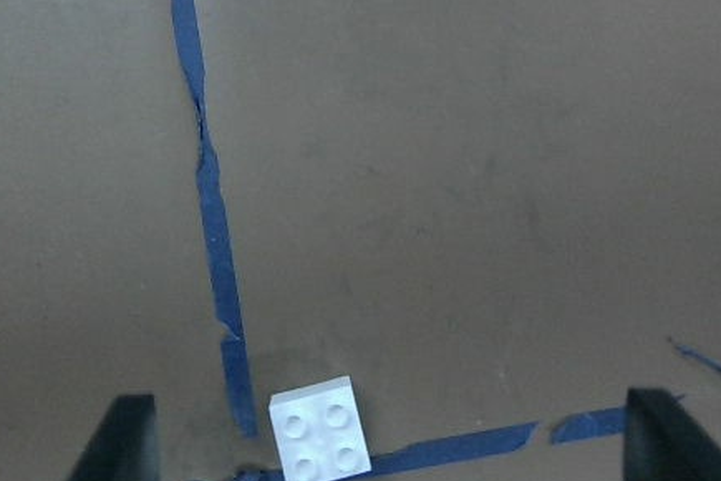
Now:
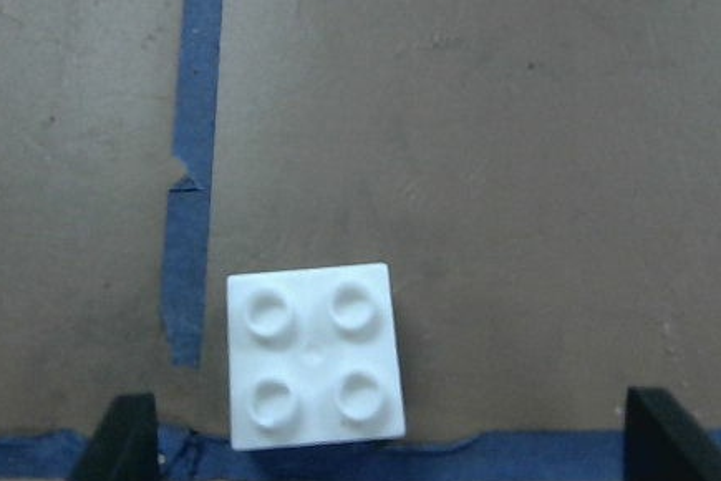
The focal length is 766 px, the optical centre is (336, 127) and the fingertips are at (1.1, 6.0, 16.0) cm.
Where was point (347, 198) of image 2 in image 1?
[322, 330]
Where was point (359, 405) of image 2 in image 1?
[347, 461]
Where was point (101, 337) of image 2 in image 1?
[201, 430]
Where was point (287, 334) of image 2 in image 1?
[306, 433]
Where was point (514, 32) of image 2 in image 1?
[406, 210]
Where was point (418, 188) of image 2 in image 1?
[361, 317]
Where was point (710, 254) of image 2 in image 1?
[524, 330]
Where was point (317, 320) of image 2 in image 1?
[319, 423]
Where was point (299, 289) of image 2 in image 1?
[307, 408]
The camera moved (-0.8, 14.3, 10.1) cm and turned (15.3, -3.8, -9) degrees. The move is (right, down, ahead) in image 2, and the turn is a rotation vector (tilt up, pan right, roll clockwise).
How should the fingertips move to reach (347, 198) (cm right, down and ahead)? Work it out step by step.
Match in image 1: (322, 330)
Lens distortion: small
Corrected for the turn = (322, 330) rotated by (-15.3, 3.8, 9) degrees = (322, 570)
Shift in y = 570 - 198 = 372 px
Pixels from centre = 570 - 127 = 443 px
Depth = (focal length × move down - pixels from centre × move ahead) / shift = (766 × 14.3 - 443 × 10.1) / 372 = (10953.8 - 4474.3) / 372 = 6479.5 / 372 = 17.4 cm
Right of the camera = (x - centre x) × depth / focal length = (347 - 336) × 17.4 / 766 = 0.2 cm
Down from the camera = (y - centre y) × depth / focal length = (198 - 127) × 17.4 / 766 = 1.6 cm
From the fingertips = (right, down, depth) - fingertips = (0.2, 1.6, 17.4) - (1.1, 6.0, 16.0) = (-0.9, -4.4, 1.4) cm
If I closed now, would that point be between the fingertips? no
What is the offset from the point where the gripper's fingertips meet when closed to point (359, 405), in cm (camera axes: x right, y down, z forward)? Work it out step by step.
Match in image 1: (347, 461)
Lens distortion: small
Corrected for the turn = (347, 461) rotated by (-15.3, 3.8, 9) degrees = (325, 745)
Shift in y = 745 - 405 = 340 px
Pixels from centre = 745 - 127 = 618 px
Depth = (focal length × move down - pixels from centre × move ahead) / shift = (766 × 14.3 - 618 × 10.1) / 340 = (10953.8 - 6241.8) / 340 = 4712 / 340 = 13.9 cm
Right of the camera = (x - centre x) × depth / focal length = (359 - 336) × 13.9 / 766 = 0.4 cm
Down from the camera = (y - centre y) × depth / focal length = (405 - 127) × 13.9 / 766 = 5.0 cm
From the fingertips = (right, down, depth) - fingertips = (0.4, 5.0, 13.9) - (1.1, 6.0, 16.0) = (-0.7, -1.0, -2.1) cm
If I closed now, would that point be between the fingertips? maybe
